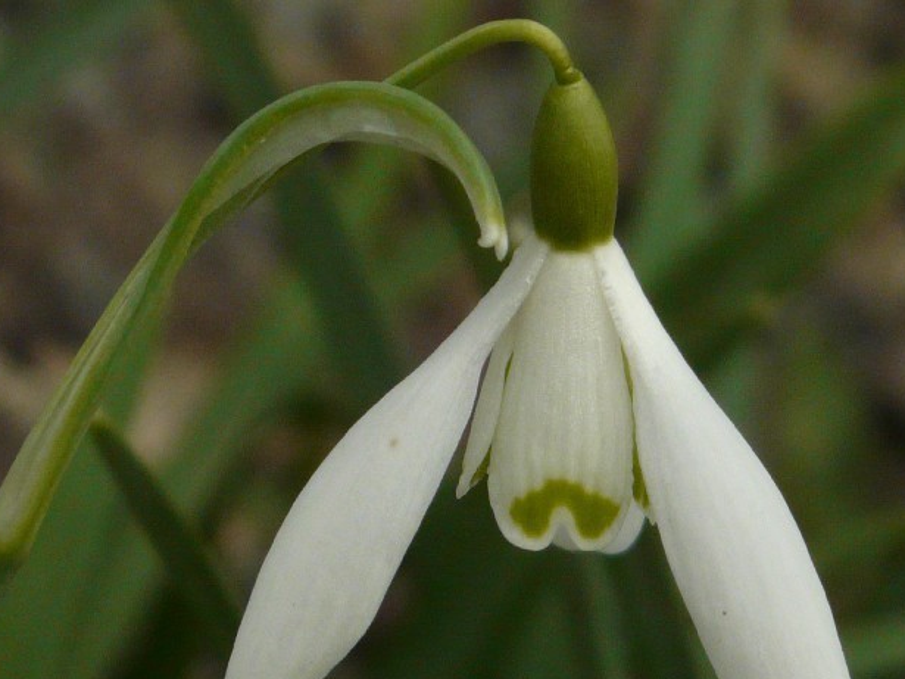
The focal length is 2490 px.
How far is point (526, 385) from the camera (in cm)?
9.3
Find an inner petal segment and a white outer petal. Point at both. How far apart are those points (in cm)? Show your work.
Inner petal segment: at (562, 417), depth ≈ 9.2 cm
White outer petal: at (739, 564), depth ≈ 8.7 cm
Offset across the image ≈ 0.8 cm
Depth offset = 9.2 - 8.7 = 0.5 cm
Distance = sqrt(offset across the image^2 + depth offset^2) = sqrt(0.8^2 + 0.5^2) = 0.9 cm
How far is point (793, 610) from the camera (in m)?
0.09
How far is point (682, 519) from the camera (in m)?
0.09
